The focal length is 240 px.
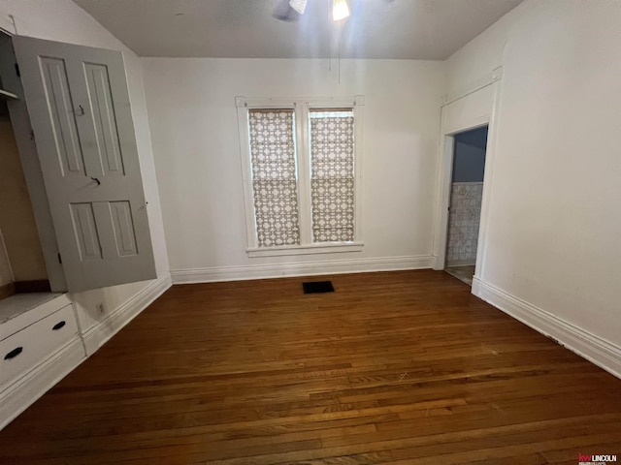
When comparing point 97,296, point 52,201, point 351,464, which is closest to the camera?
point 351,464

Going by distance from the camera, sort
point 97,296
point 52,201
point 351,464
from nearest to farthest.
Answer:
point 351,464 < point 52,201 < point 97,296

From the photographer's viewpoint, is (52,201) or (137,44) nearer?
(52,201)

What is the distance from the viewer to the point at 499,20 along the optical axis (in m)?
2.44

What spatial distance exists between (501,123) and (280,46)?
2.56m

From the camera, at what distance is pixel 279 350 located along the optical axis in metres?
2.06

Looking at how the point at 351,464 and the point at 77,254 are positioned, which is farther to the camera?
the point at 77,254

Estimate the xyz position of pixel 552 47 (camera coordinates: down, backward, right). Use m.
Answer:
(-1.51, -1.98, 1.97)

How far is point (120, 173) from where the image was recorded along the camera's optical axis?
6.33 ft

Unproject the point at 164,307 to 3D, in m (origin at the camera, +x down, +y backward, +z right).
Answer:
(0.88, -2.86, -1.71)

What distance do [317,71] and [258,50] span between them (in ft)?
2.54

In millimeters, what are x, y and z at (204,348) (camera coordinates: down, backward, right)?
(1007, -2117, -923)

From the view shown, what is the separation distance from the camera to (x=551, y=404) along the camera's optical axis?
1.48 meters

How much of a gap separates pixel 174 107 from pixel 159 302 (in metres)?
2.47

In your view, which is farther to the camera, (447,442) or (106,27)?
(106,27)

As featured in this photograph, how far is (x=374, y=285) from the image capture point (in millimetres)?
3289

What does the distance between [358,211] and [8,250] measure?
3499 mm

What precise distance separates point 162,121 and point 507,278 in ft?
14.5

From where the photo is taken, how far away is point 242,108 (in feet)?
10.5

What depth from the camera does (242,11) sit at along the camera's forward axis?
223 cm

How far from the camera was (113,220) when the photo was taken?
1.96 meters

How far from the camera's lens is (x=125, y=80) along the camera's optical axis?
6.13 ft

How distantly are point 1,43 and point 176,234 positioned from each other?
7.28 feet
